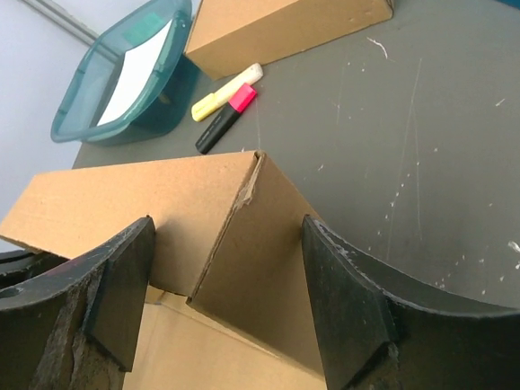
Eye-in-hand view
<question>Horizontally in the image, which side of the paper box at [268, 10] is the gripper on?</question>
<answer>Left</answer>
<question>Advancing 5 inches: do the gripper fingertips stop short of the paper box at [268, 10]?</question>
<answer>Yep</answer>
